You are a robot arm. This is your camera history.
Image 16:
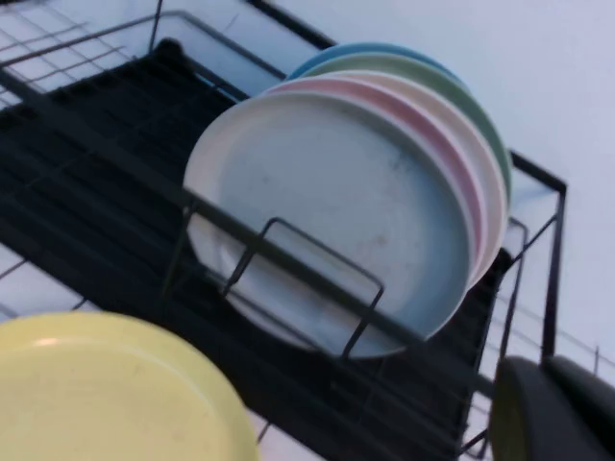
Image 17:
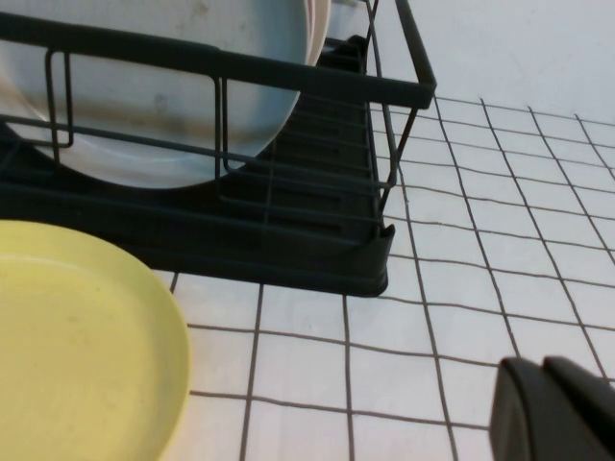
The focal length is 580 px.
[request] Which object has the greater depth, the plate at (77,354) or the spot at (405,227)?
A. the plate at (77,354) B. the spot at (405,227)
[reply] B. the spot at (405,227)
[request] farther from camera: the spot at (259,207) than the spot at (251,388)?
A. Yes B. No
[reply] A. Yes
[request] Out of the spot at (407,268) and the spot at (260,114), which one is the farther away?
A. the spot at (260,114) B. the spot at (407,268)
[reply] B. the spot at (407,268)
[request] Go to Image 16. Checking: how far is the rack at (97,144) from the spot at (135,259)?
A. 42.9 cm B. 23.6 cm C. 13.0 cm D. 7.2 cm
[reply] C. 13.0 cm
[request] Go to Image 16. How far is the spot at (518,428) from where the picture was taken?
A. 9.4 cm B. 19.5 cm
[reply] A. 9.4 cm
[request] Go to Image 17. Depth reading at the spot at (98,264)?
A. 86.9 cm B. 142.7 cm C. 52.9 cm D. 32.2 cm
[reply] D. 32.2 cm
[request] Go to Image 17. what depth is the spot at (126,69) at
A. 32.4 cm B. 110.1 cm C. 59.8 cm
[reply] A. 32.4 cm
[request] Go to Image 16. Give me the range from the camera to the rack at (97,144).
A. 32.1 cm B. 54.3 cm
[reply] A. 32.1 cm
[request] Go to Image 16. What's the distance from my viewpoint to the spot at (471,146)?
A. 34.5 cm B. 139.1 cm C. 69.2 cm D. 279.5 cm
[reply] A. 34.5 cm
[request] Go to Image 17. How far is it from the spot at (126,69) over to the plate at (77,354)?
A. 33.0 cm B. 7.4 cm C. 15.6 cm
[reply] C. 15.6 cm
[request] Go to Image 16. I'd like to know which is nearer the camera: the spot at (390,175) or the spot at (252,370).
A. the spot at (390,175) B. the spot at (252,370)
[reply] A. the spot at (390,175)
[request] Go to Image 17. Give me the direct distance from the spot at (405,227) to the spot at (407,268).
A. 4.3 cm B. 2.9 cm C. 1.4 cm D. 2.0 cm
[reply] A. 4.3 cm
